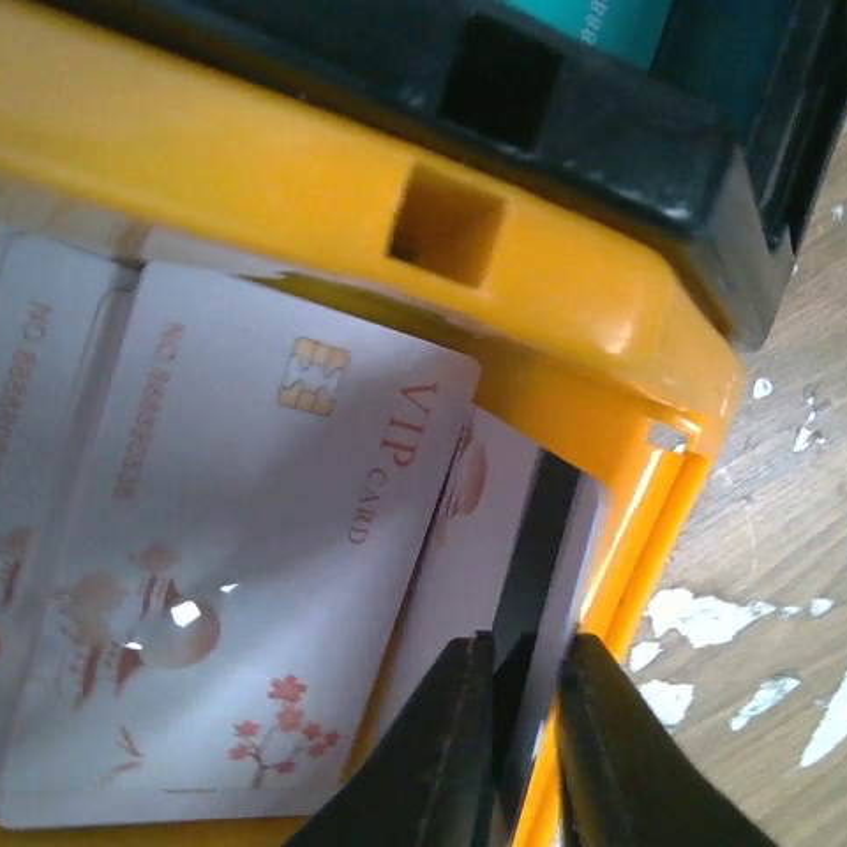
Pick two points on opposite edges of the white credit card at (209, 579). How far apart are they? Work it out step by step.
Real size ≈ 5.2 cm
Endpoints: (69, 535), (389, 635)
Apparent size = √((389 - 69)² + (635 - 535)²) = 335 px
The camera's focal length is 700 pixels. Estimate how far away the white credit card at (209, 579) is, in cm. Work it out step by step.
Distance from the camera = focal length · real size / apparent size = 700 · 5.2 / 335 = 10.9 cm
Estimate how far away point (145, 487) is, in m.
0.102
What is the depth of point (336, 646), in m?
0.118
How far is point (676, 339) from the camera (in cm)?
6.2
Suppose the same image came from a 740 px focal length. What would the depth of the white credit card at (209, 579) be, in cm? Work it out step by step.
Distance from the camera = focal length · real size / apparent size = 740 · 5.2 / 335 = 11.5 cm
